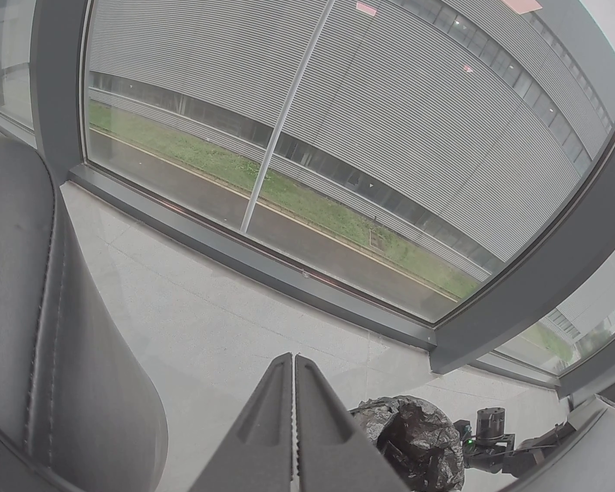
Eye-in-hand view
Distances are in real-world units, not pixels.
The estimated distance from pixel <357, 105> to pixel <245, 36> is 27.0 centimeters.
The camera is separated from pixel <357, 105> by 39.3 centimeters.
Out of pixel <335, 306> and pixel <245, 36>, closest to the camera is pixel <245, 36>.
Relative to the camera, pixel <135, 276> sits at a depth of 46.0 centimeters.
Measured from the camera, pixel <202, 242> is 57.5 centimeters away.
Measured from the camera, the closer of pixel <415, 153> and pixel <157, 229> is pixel <415, 153>.
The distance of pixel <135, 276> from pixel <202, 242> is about 19.8 centimeters.
